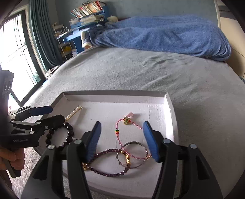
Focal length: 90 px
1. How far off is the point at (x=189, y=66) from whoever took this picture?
13.4 inches
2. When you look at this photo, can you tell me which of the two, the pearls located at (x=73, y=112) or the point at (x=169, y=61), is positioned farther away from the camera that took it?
The point at (x=169, y=61)
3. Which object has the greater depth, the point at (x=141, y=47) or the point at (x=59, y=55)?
The point at (x=59, y=55)
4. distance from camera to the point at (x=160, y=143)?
2.8 inches
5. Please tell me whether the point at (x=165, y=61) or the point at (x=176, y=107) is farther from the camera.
The point at (x=165, y=61)
